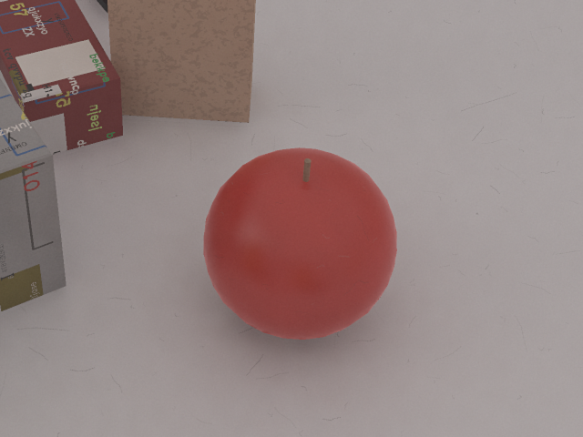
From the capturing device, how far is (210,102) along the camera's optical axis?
2.028 ft

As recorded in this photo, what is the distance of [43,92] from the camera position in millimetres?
579

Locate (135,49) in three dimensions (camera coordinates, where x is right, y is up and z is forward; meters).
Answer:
(-0.072, 0.078, 0.596)

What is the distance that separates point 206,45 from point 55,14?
3.15 inches

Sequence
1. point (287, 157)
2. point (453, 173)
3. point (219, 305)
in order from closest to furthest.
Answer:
point (287, 157)
point (219, 305)
point (453, 173)

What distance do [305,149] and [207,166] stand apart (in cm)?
9.7

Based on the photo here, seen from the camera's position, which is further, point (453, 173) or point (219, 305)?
point (453, 173)

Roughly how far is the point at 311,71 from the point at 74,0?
0.405 feet

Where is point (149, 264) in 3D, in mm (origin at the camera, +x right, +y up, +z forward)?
(-61, -20, 561)

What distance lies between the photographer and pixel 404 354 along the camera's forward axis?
53.5cm

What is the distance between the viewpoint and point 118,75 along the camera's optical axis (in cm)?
60.7

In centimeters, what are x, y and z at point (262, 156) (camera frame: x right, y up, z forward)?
(-1.2, 2.5, 52.1)

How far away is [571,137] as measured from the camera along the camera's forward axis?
2.079ft

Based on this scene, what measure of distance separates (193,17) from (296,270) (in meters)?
0.151

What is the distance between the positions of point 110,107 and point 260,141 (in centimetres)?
7.3

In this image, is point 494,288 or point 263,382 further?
point 494,288

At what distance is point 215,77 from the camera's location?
1.991 ft

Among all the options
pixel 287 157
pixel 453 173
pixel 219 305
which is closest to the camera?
pixel 287 157

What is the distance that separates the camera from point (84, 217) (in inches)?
22.78

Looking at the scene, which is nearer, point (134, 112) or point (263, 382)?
point (263, 382)

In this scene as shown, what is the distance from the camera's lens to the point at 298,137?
62.3cm

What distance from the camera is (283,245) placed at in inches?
19.22

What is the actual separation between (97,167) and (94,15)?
11.4 cm
